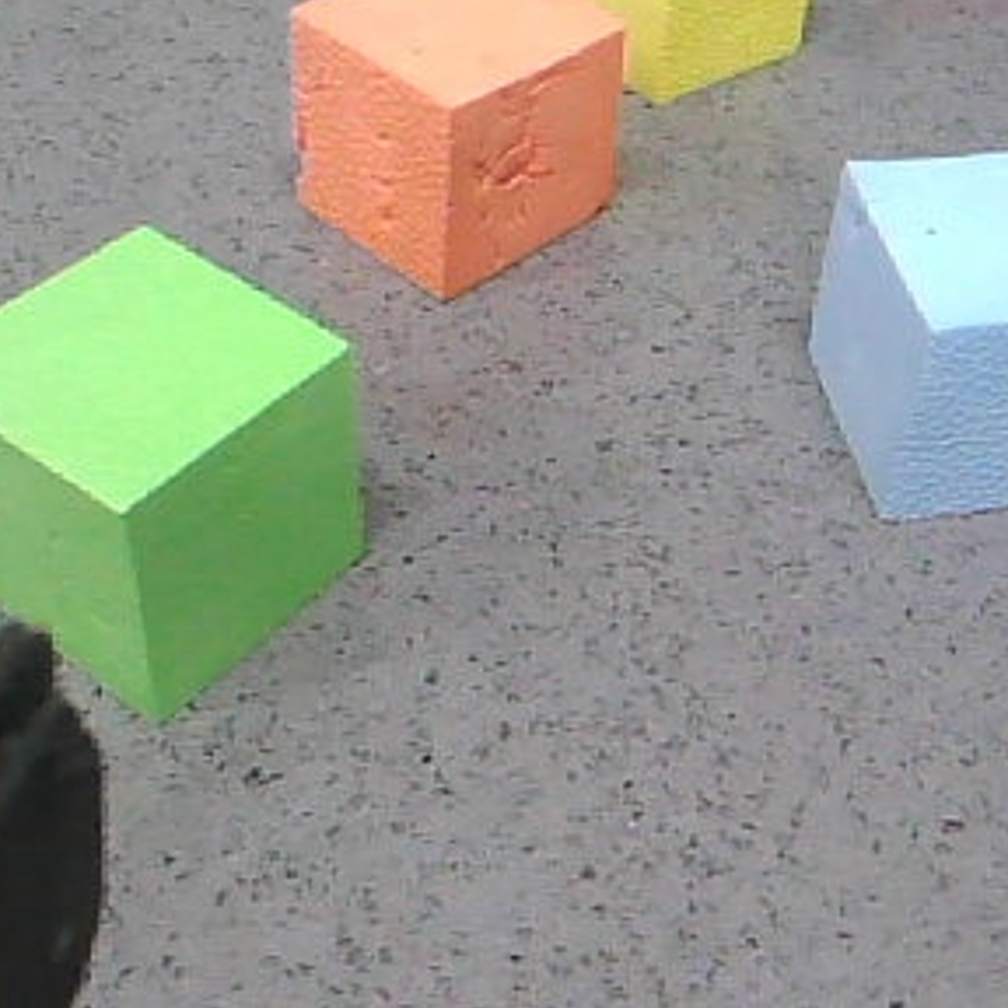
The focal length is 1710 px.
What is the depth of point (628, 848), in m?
0.330
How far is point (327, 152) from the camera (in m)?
0.449
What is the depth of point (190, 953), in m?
0.308
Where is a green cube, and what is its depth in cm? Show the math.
Location: (138, 425)
Edge pixels: (16, 299), (287, 615)
Span in the image = √((287 − 16)² + (615 − 299)²) = 416 px
True span ≈ 8.4 cm
Distance from the camera = focal length × true span ÷ span in the image = 1710 × 8.4 ÷ 416 = 34.5 cm
